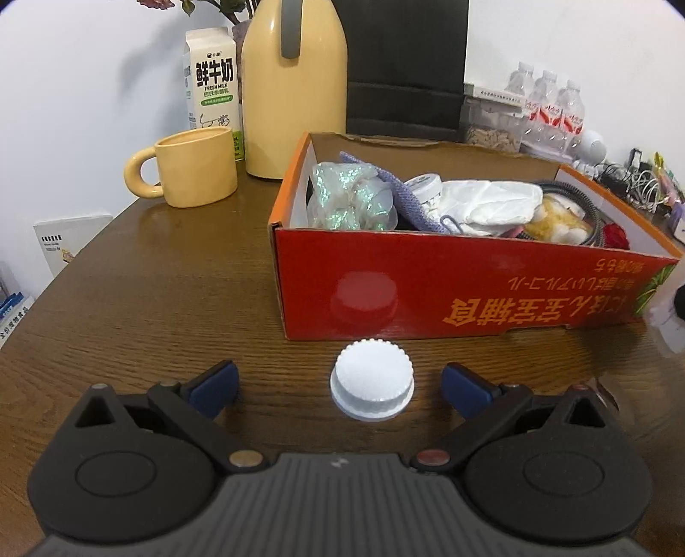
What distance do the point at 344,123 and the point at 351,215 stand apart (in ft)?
0.881

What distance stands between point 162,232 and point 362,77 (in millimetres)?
377

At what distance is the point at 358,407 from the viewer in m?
0.135

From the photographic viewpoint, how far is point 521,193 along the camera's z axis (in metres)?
0.195

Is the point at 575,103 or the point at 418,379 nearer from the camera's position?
the point at 418,379

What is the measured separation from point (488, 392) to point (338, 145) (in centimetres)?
29.1

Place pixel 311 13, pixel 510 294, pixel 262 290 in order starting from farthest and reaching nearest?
pixel 311 13 > pixel 262 290 > pixel 510 294

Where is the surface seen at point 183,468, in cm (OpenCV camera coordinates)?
(-3.1, 3.7, 5.1)

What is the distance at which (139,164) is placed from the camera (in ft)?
1.000

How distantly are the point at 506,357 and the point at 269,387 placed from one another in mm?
135

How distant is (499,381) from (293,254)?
5.00 inches

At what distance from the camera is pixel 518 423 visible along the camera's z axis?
0.079 metres

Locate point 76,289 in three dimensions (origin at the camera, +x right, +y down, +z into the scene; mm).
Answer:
(-228, 3, 207)

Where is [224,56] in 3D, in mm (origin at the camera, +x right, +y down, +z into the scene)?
(-172, -340, 360)

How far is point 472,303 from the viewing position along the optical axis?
0.159 m

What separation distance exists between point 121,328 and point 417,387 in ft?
0.622

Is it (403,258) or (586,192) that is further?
(586,192)

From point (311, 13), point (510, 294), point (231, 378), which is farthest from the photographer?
point (311, 13)

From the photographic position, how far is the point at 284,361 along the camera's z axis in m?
0.166

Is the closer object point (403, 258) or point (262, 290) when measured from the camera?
point (403, 258)

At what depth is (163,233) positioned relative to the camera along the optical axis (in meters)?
0.278

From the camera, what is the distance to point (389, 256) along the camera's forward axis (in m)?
0.138

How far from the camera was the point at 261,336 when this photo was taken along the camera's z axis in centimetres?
18.0
